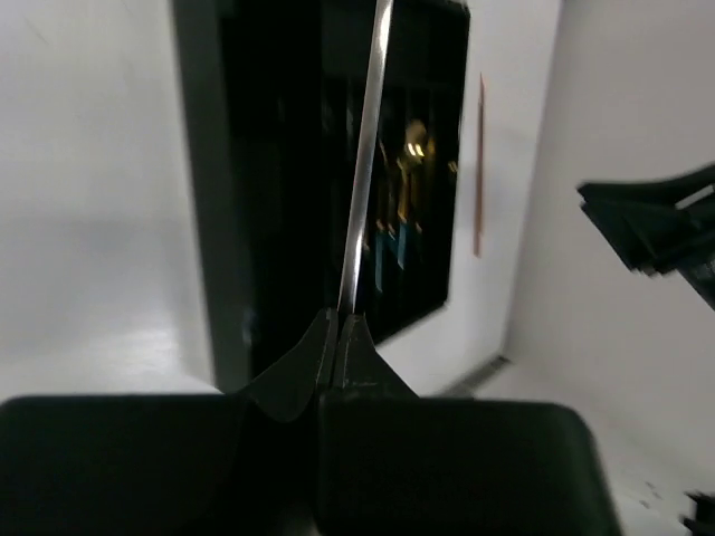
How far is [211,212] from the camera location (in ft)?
0.975

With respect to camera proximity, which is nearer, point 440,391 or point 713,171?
point 713,171

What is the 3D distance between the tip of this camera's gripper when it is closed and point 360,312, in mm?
312

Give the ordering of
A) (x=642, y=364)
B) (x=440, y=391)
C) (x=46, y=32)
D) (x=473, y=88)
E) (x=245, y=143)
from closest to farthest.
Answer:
(x=46, y=32)
(x=245, y=143)
(x=473, y=88)
(x=440, y=391)
(x=642, y=364)

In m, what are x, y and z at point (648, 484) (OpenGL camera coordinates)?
(0.539, -0.393, -0.804)

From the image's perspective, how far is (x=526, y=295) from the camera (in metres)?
0.915

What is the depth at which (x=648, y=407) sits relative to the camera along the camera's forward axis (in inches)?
31.37

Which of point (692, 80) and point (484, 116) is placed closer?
point (484, 116)

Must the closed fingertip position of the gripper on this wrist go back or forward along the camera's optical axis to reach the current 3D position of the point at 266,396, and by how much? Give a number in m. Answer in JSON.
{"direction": "back", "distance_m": 0.074}

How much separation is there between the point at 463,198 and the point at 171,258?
1.418 ft

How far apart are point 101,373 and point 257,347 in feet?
0.410

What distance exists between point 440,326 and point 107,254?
48.4cm

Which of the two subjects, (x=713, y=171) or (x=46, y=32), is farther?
(x=713, y=171)

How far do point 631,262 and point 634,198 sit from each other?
6.2 cm

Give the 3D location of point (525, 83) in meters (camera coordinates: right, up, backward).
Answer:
(0.272, 0.306, -0.706)

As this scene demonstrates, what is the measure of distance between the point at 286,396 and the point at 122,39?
0.880ft

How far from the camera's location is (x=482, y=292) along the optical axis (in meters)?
0.749

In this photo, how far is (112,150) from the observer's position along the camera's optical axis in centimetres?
26.3

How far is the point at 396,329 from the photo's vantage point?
1.544 feet

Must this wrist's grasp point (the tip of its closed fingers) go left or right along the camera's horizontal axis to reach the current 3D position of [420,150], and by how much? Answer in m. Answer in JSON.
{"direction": "right", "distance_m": 0.070}

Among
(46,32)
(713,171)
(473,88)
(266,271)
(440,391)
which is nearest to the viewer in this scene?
(46,32)

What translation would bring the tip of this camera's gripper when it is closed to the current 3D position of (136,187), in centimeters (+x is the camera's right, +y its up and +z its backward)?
(-13.5, 7.1, -12.9)

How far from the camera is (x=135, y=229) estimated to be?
0.283 metres

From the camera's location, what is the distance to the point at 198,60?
264mm

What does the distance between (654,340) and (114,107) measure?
88.1 cm

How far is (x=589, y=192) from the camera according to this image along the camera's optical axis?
0.430 m

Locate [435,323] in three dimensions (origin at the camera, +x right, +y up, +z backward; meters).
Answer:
(0.113, -0.075, -0.641)
